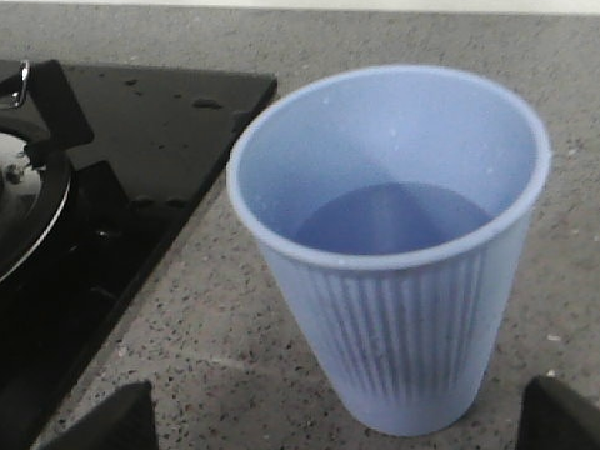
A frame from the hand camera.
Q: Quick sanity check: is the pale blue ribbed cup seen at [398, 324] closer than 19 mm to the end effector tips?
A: no
